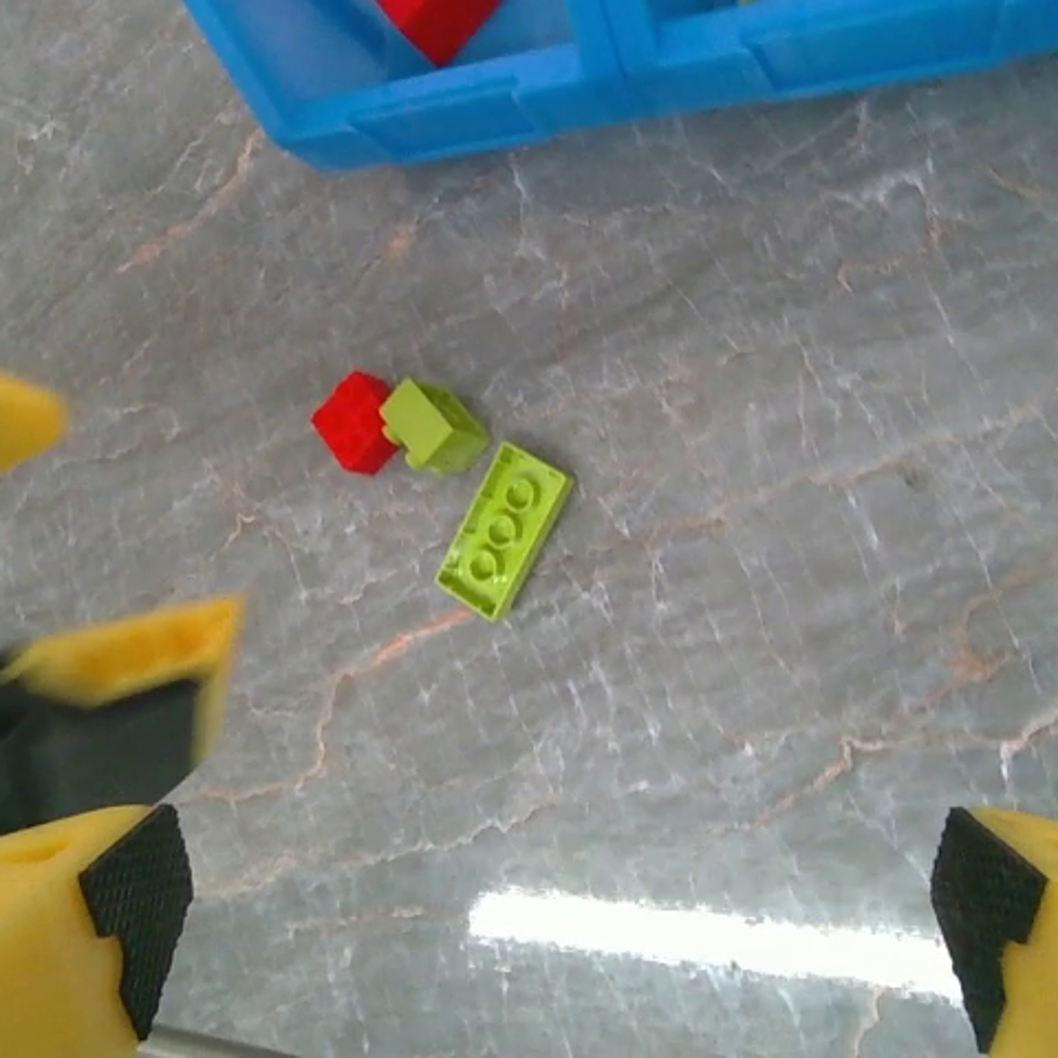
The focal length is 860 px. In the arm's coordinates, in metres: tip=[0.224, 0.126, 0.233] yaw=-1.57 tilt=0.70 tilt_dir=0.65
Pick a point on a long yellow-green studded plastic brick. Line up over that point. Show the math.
Long yellow-green studded plastic brick: pixel (525, 490)
Going straight down, the gripper lands at: (857, 676)
Error right in the image ≈ -0.121 m
Error up in the image ≈ 0.068 m
Image right, in the arm's axes = (cos(yaw), sin(yaw)) = (cos(-1.57), sin(-1.57)) = (0.001, -1.000)
Image up, in the arm's axes = (-sin(yaw), cos(yaw)) = (1.000, 0.001)
Move = error right × image right + error up × image up = -0.121 × (0.001, -1.000) + 0.068 × (1.000, 0.001) = (0.068, 0.121) m
Goal = tip + move = (0.224, 0.126) + (0.068, 0.121) = (0.292, 0.247) m
Distance to move = √(0.068² + 0.121²) = 0.139 m
Lined up before moving (within 0.02 m)? 0.139 ≥ 0.02, so no
